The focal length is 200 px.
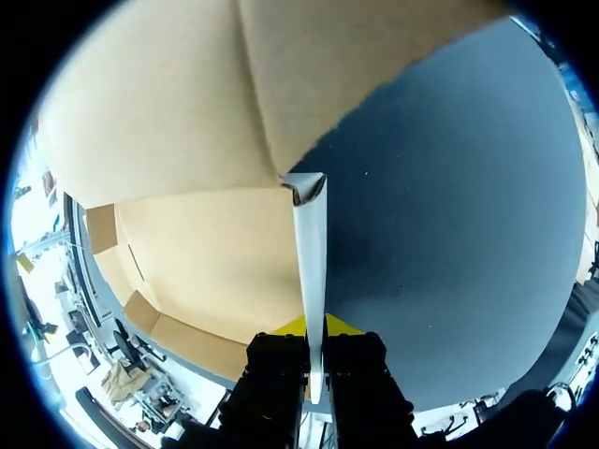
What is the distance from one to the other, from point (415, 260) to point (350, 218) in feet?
0.19

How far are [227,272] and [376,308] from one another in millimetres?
114

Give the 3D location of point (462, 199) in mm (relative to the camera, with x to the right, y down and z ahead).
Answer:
(112, -30, 115)

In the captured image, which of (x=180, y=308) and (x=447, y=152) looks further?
(x=180, y=308)

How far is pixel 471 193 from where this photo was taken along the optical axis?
112 mm

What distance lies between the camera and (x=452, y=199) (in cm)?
11.6

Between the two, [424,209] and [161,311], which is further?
[161,311]

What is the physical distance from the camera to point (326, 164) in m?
0.13

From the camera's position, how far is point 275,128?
9.9 centimetres

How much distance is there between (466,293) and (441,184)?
95 mm

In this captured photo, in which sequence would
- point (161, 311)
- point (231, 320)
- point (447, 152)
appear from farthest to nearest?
point (161, 311)
point (231, 320)
point (447, 152)

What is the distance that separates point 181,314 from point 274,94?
0.21 meters

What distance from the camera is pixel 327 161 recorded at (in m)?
0.13

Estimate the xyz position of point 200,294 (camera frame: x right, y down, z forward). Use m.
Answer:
(-0.091, 0.044, 0.136)

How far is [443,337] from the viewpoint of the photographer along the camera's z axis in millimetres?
140

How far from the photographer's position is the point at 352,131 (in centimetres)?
12.0

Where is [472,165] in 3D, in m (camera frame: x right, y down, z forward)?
(0.122, -0.057, 0.107)

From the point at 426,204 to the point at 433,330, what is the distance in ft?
0.37

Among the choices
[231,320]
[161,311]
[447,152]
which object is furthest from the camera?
[161,311]

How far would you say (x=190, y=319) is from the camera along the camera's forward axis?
0.15m

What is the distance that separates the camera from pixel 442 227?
123 millimetres

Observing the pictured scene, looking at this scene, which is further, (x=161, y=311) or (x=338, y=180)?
(x=161, y=311)

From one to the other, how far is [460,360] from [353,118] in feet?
0.86
